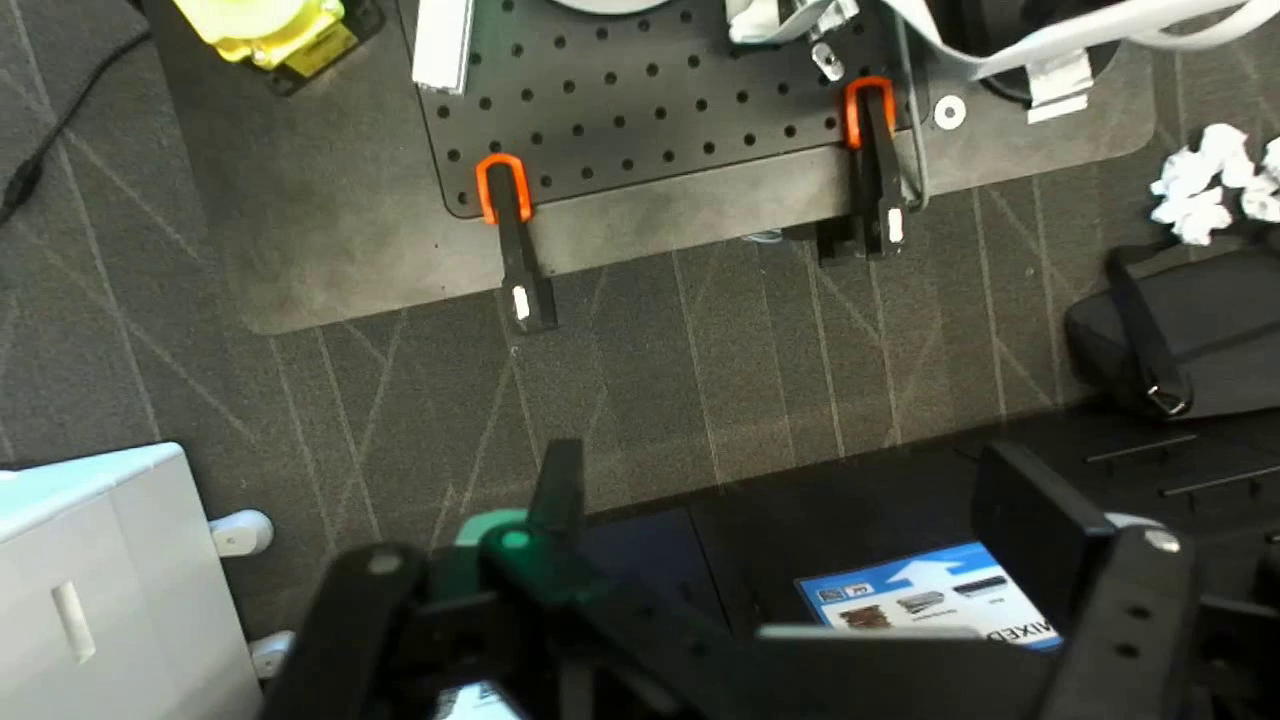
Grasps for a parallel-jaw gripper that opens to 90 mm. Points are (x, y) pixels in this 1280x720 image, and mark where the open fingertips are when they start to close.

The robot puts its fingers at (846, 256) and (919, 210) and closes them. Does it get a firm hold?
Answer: Yes

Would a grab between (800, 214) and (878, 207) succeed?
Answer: No

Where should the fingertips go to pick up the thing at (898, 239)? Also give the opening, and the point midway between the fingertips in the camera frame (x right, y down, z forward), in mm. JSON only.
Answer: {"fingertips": [[840, 174], [907, 165]], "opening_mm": 40, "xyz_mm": [139, -117, 440]}

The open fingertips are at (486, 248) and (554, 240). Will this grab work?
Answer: Yes

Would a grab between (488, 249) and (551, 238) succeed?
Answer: Yes

